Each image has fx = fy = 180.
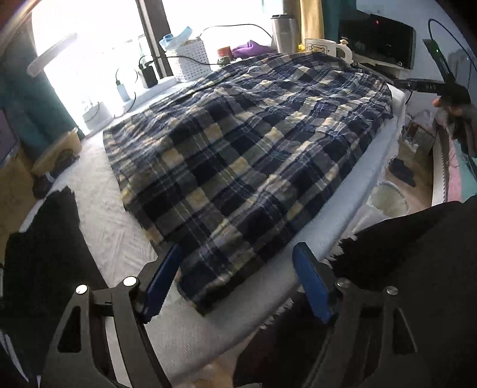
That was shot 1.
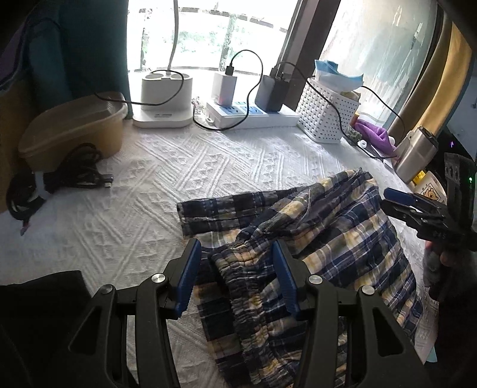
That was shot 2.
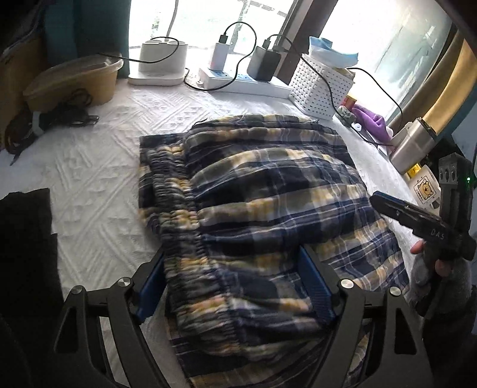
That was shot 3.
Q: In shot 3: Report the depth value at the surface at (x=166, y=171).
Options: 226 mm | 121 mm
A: 121 mm
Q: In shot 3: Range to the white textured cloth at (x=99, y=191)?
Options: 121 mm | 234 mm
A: 121 mm
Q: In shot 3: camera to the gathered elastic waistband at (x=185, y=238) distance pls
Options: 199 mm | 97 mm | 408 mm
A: 97 mm
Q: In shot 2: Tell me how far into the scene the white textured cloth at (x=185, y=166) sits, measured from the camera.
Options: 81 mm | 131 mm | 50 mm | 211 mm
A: 211 mm
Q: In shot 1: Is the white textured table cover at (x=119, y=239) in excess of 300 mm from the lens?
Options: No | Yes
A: No
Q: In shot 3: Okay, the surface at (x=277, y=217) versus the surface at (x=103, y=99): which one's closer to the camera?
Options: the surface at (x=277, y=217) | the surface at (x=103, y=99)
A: the surface at (x=277, y=217)
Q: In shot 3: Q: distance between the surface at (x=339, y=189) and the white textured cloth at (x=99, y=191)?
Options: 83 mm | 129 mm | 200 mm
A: 200 mm
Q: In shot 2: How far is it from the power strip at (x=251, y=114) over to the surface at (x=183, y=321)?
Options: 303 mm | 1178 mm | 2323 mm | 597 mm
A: 303 mm
